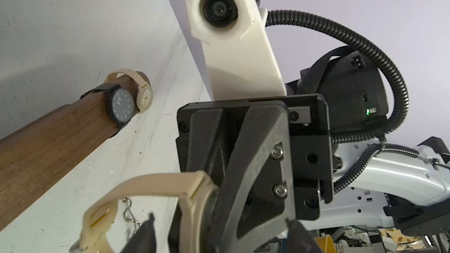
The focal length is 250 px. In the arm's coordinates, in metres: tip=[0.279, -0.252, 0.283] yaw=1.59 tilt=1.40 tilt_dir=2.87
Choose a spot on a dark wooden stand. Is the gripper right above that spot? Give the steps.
Dark wooden stand: pixel (13, 165)
Spot straight below the gripper: (224, 234)
Gap right in the image ≈ -0.019 m
Gap up in the image ≈ 0.067 m
Image right, in the arm's axes = (cos(yaw), sin(yaw)) = (cos(1.59), sin(1.59)) = (-0.019, 1.000)
Image up, in the arm's axes = (-sin(yaw), cos(yaw)) = (-1.000, -0.019)
Move = gap right · image right + gap up · image up = -0.019 · (-0.019, 1.000) + 0.067 · (-1.000, -0.019) = (-0.067, -0.020) m
Target = tip + move = (0.279, -0.252) + (-0.067, -0.020) = (0.212, -0.272) m
Length of the move = √((-0.067)² + (-0.020)²) = 0.070 m
Lined up (within 0.02 m)? 0.070 ≥ 0.02, so no
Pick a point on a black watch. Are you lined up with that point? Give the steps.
Black watch: pixel (119, 106)
Spot straight below the gripper: (224, 234)
Gap right in the image ≈ 0.045 m (as if seen from straight overhead; perspective puts the point's pixel left of the landing spot)
Gap up in the image ≈ 0.166 m
Image right, in the arm's axes = (cos(yaw), sin(yaw)) = (cos(1.59), sin(1.59)) = (-0.019, 1.000)
Image up, in the arm's axes = (-sin(yaw), cos(yaw)) = (-1.000, -0.019)
Move = gap right · image right + gap up · image up = 0.045 · (-0.019, 1.000) + 0.166 · (-1.000, -0.019) = (-0.167, 0.042) m
Target = tip + move = (0.279, -0.252) + (-0.167, 0.042) = (0.112, -0.210) m
Length of the move = √((-0.167)² + 0.042²) = 0.172 m
Lined up (within 0.02 m)? 0.172 ≥ 0.02, so no
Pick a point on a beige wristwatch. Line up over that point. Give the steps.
Beige wristwatch: pixel (191, 220)
Spot straight below the gripper: (224, 234)
Gap right in the image ≈ -0.014 m
Gap up in the image ≈ 0.001 m
Image right, in the arm's axes = (cos(yaw), sin(yaw)) = (cos(1.59), sin(1.59)) = (-0.019, 1.000)
Image up, in the arm's axes = (-sin(yaw), cos(yaw)) = (-1.000, -0.019)
Move = gap right · image right + gap up · image up = -0.014 · (-0.019, 1.000) + 0.001 · (-1.000, -0.019) = (-0.001, -0.014) m
Target = tip + move = (0.279, -0.252) + (-0.001, -0.014) = (0.278, -0.266) m
Length of the move = √((-0.001)² + (-0.014)²) = 0.014 m
Already lined up (within 0.02 m)? 0.014 < 0.02, so yes
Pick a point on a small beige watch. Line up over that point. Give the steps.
Small beige watch: pixel (145, 95)
Spot straight below the gripper: (224, 234)
Gap right in the image ≈ 0.075 m (as if seen from straight overhead; perspective puts the point's pixel left of the landing spot)
Gap up in the image ≈ 0.206 m
Image right, in the arm's axes = (cos(yaw), sin(yaw)) = (cos(1.59), sin(1.59)) = (-0.019, 1.000)
Image up, in the arm's axes = (-sin(yaw), cos(yaw)) = (-1.000, -0.019)
Move = gap right · image right + gap up · image up = 0.075 · (-0.019, 1.000) + 0.206 · (-1.000, -0.019) = (-0.207, 0.071) m
Target = tip + move = (0.279, -0.252) + (-0.207, 0.071) = (0.072, -0.181) m
Length of the move = √((-0.207)² + 0.071²) = 0.219 m
Already lined up (within 0.02 m)? 0.219 ≥ 0.02, so no
